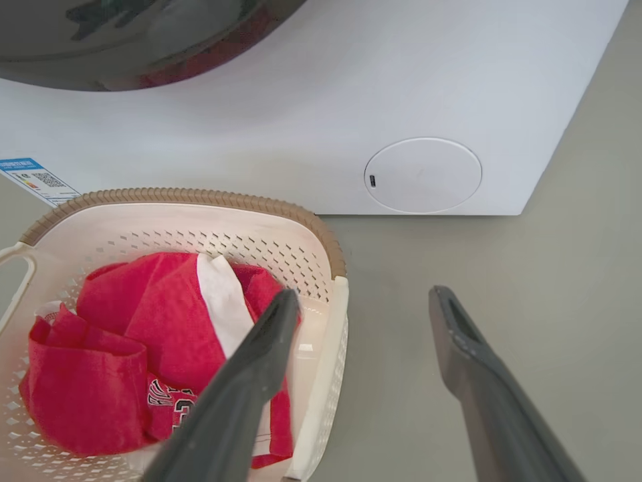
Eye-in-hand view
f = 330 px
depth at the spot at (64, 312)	11.1 inches
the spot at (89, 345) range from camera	11.1 inches
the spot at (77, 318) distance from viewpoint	11.1 inches
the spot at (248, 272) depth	12.2 inches
